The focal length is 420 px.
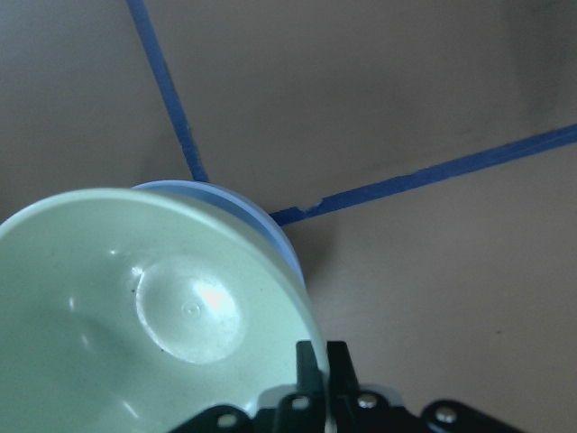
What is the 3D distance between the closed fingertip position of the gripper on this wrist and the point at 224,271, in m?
0.068

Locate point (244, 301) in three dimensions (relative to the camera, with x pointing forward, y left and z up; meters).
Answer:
(0.201, 0.022, -0.040)

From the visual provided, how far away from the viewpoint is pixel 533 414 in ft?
0.885

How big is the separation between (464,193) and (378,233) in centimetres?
5.4

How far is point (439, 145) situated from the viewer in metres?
0.237

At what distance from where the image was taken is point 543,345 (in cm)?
25.7

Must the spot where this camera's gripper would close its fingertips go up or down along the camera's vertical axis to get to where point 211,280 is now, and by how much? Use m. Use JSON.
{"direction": "up", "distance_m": 0.026}

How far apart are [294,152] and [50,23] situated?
0.559ft

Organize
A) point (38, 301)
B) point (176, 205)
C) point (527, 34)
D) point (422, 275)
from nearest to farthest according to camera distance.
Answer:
point (176, 205)
point (38, 301)
point (527, 34)
point (422, 275)

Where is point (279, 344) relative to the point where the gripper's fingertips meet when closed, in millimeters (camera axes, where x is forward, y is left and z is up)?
(26, 17, 2)

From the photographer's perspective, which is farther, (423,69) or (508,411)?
(508,411)

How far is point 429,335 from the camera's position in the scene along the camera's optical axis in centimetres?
26.7

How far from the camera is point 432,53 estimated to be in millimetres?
225

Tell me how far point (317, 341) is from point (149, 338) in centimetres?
11.3

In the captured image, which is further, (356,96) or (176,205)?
(356,96)

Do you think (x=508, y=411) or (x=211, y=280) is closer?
(x=211, y=280)

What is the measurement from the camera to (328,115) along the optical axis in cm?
24.3

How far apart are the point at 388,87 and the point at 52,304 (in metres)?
0.202

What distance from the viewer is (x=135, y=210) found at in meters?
0.170

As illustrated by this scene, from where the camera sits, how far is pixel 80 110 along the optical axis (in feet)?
0.881

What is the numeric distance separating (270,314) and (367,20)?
16.3 cm

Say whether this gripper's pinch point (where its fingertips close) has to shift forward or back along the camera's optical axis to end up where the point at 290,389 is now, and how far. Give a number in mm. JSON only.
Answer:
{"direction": "back", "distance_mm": 35}

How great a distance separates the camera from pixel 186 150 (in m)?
0.264

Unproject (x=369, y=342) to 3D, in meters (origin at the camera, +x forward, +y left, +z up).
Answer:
(0.275, -0.052, -0.082)

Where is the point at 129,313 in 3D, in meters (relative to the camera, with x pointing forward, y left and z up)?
(0.213, 0.082, -0.049)

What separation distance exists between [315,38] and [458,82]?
3.23 inches

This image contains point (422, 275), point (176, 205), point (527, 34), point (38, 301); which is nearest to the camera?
point (176, 205)
